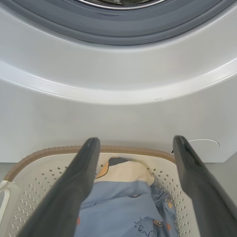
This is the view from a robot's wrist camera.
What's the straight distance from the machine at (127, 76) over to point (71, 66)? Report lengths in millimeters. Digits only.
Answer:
71
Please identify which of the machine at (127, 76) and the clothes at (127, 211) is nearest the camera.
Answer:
machine
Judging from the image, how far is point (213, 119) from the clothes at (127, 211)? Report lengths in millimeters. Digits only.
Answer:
204
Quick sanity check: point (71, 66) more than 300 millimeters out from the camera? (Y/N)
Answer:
N
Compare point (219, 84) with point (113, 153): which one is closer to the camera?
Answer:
point (219, 84)
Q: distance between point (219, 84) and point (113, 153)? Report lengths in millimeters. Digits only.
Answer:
201
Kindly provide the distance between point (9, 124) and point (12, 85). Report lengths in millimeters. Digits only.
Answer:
88
